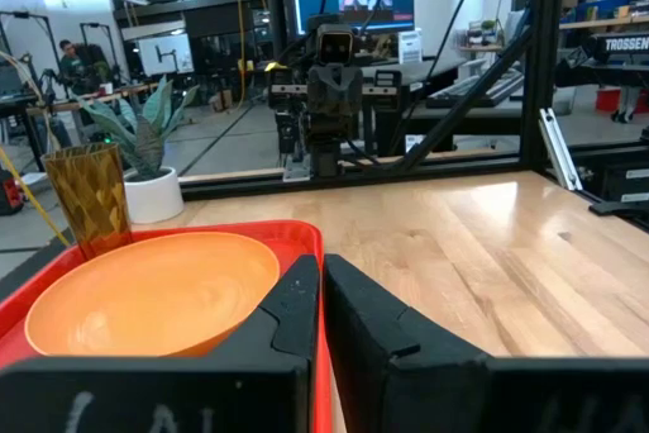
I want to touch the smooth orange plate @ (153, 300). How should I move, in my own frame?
6.1 inches to the left, 7.7 inches down, 11.6 inches forward
